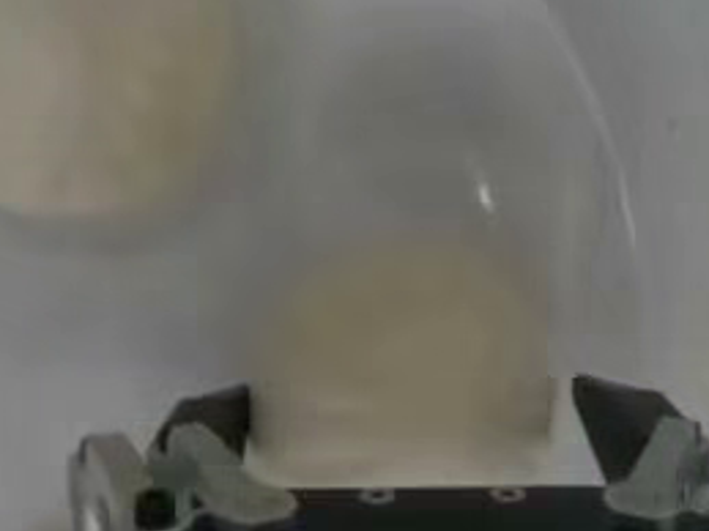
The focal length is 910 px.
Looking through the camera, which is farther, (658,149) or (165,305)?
(658,149)

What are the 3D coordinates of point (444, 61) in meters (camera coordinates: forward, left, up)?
(0.233, -0.024, 0.054)

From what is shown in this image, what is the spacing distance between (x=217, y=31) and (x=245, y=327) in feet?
0.257

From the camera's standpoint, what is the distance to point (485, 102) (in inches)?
9.36

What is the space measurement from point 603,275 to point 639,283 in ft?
0.047

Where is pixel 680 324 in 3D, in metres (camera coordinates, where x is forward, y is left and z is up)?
(0.271, -0.098, -0.017)

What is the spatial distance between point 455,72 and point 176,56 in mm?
72

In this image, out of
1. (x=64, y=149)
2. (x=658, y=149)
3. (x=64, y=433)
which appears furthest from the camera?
(x=658, y=149)

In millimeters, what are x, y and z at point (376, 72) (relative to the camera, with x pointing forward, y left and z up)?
(231, -6, 50)

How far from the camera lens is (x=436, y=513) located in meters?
0.162

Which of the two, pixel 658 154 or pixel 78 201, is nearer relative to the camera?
pixel 78 201

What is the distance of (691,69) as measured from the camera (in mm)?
265

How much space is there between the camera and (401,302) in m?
0.238

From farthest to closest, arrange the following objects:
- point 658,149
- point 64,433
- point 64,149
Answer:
point 658,149, point 64,433, point 64,149

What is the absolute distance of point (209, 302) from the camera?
0.791 feet

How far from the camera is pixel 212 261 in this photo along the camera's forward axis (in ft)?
0.777

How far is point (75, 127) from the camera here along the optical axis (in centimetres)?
20.9

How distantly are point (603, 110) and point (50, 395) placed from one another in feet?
0.552

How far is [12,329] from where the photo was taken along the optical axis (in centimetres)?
21.8

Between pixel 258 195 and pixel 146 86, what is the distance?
0.040 metres

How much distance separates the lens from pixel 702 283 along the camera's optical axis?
0.272m

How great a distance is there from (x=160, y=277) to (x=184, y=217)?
0.056ft
